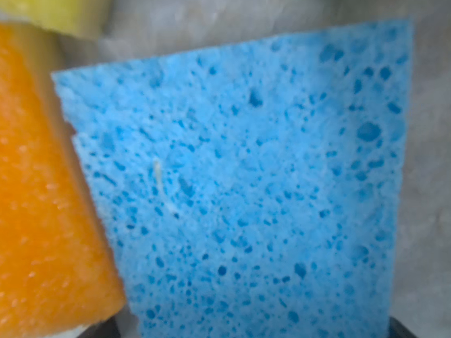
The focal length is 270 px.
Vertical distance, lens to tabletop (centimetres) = 7
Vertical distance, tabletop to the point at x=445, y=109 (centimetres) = 0
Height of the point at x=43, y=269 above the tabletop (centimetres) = 2
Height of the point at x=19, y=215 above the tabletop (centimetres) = 2
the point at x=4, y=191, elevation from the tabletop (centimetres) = 2
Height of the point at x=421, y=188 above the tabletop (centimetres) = 0
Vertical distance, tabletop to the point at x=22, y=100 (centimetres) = 2
